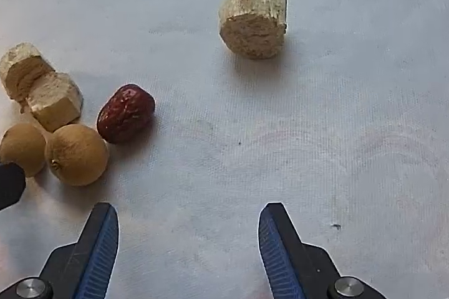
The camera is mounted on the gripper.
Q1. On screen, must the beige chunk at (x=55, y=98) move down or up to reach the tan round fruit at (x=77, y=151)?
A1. Down.

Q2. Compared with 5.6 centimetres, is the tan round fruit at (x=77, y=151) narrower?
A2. Yep.

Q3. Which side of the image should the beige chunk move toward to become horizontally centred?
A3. Right.

